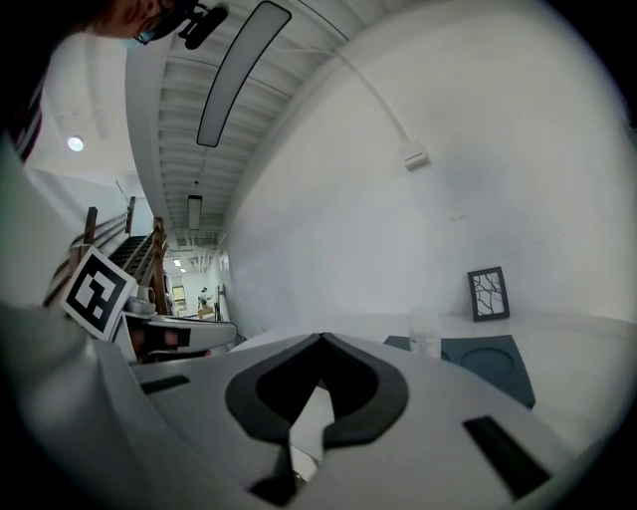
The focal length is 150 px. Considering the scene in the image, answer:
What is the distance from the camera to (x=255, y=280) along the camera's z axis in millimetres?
1623

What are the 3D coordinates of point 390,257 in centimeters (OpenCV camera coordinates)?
(27.5, -0.4, 56.6)

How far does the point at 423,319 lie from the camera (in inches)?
7.00

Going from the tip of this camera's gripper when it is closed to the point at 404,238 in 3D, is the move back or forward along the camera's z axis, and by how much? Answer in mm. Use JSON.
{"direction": "forward", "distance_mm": 417}

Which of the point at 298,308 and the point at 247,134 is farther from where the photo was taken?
the point at 247,134

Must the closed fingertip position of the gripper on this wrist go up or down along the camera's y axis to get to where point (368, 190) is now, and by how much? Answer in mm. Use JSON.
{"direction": "up", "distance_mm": 349}

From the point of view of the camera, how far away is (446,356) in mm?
174

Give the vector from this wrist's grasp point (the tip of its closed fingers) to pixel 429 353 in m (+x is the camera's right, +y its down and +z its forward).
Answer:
(0.149, 0.071, 0.047)

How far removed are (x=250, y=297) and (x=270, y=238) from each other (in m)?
0.977

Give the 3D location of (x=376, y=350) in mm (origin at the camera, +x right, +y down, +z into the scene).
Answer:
(32, 53, 77)

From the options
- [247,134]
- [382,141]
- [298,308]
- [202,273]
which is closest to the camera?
[382,141]

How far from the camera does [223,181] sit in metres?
1.968

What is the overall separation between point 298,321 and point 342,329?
589mm

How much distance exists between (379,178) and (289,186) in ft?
2.284

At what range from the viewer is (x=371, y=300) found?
63.6 centimetres

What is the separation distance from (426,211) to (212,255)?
4.836m

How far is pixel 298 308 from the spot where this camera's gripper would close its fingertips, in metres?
1.000

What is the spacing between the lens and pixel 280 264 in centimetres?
118.2

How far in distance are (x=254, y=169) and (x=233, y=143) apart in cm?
43.1

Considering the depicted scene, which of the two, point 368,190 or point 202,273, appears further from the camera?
point 202,273

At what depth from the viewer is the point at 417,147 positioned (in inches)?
16.08

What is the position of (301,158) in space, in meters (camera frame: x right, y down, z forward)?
(-0.138, -0.685, 0.922)

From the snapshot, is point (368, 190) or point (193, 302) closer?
point (368, 190)

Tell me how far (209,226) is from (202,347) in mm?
3667

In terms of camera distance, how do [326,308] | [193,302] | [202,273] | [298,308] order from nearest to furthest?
[326,308], [298,308], [193,302], [202,273]

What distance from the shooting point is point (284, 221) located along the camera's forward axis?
109.9cm

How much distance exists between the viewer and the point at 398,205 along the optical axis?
1.729ft
